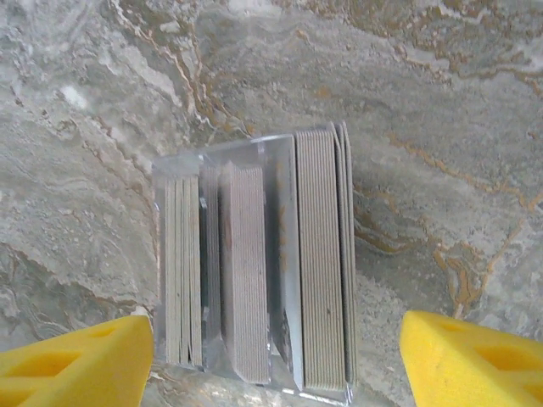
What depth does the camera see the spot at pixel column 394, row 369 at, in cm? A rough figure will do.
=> Maybe 17 cm.
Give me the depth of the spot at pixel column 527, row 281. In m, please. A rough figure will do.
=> I'd say 0.15 m.
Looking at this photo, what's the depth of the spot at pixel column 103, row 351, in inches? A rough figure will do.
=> Estimated at 3 in.
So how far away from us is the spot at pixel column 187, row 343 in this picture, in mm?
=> 140 mm from the camera.
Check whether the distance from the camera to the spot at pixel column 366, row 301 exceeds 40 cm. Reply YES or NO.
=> NO
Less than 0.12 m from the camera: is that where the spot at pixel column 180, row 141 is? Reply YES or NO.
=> NO
